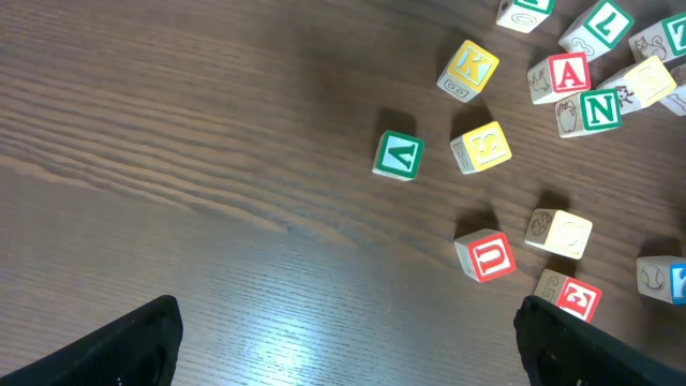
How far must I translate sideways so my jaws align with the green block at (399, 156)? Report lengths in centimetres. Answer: Right 4.0 centimetres.
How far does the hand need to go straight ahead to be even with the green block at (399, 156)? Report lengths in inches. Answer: 6.8 inches.
